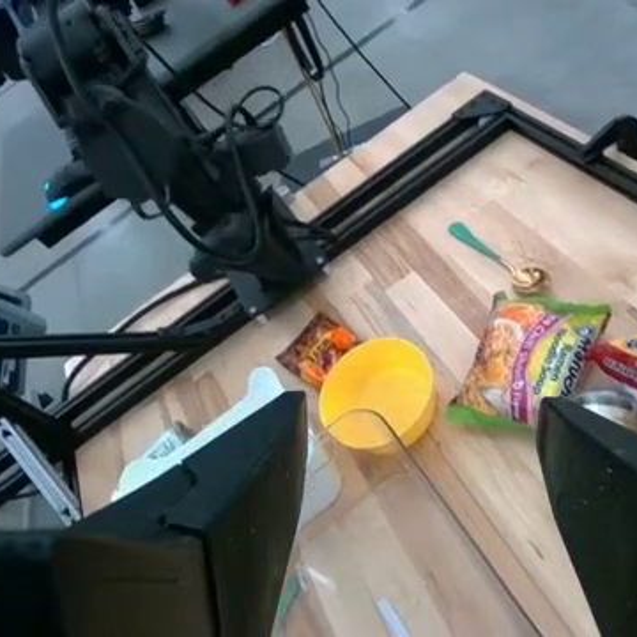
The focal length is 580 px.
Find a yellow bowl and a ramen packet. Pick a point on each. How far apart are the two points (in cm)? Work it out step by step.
Yellow bowl: pixel (381, 379), depth ≈ 59.3 cm
Ramen packet: pixel (542, 330), depth ≈ 52.7 cm
Difference in the image plane ≈ 15.6 cm
Depth difference = 59.3 - 52.7 = 6.6 cm
Straight-line distance = sqrt(difference in the image plane^2 + depth difference^2) = sqrt(15.6^2 + 6.6^2) = 16.9 cm
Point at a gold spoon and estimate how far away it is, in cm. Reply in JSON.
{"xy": [531, 276], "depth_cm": 60.3}
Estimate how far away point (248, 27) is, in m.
1.04
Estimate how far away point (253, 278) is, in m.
0.75
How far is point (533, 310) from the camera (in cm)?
54.8
